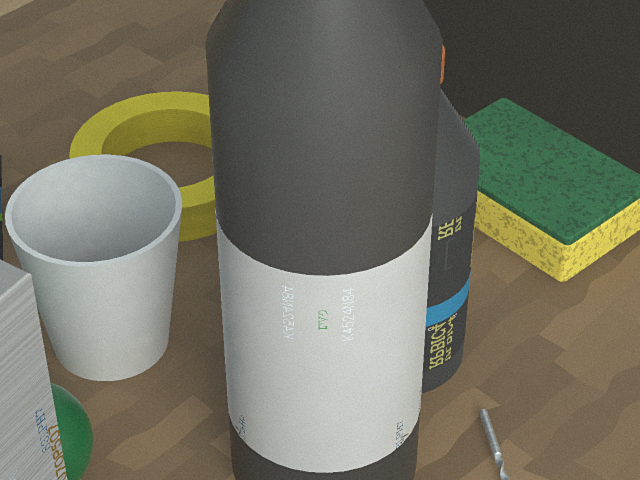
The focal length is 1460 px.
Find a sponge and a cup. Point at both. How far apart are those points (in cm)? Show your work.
Sponge: at (549, 191), depth ≈ 79.2 cm
Cup: at (94, 224), depth ≈ 74.4 cm
Offset in the image plane ≈ 24.0 cm
Depth offset = 79.2 - 74.4 = 4.8 cm
Total distance = sqrt(offset in the image plane^2 + depth offset^2) = sqrt(24.0^2 + 4.8^2) = 24.5 cm
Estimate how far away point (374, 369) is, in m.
0.60
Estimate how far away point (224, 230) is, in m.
0.58
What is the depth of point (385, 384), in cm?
60.9
